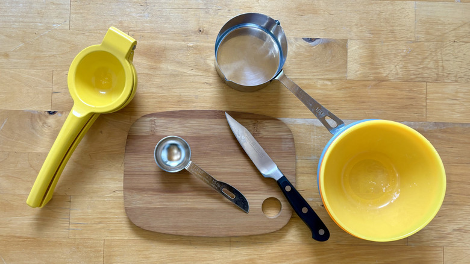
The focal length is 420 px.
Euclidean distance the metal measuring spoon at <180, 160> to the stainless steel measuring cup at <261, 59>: 15.4 cm
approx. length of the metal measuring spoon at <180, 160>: 13.2 cm
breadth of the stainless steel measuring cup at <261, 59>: 8.9 cm
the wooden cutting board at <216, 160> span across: 20.3 cm
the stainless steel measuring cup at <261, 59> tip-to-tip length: 18.4 cm
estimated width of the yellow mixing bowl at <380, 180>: 14.1 cm
